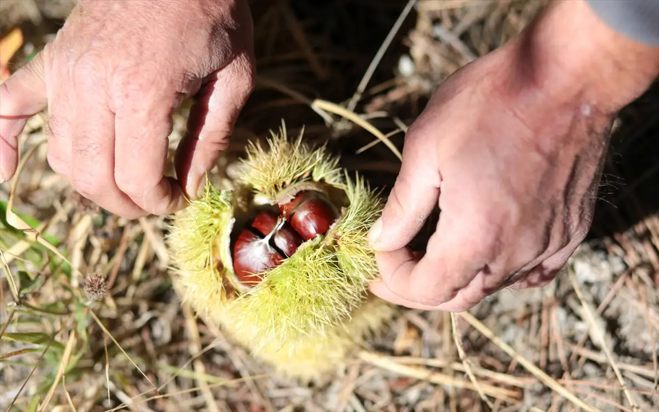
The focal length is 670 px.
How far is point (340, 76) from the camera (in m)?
0.412
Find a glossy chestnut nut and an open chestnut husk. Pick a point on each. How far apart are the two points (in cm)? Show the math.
Glossy chestnut nut: at (310, 213), depth ≈ 28.9 cm
Open chestnut husk: at (283, 257), depth ≈ 29.4 cm
Gap across the image ≈ 2.3 cm
Depth gap = 29.4 − 28.9 = 0.5 cm
Total distance = √(gap across the image² + depth gap²) = √(2.3² + 0.5²) = 2.4 cm
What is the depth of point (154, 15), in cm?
27.8
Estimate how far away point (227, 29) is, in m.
0.287
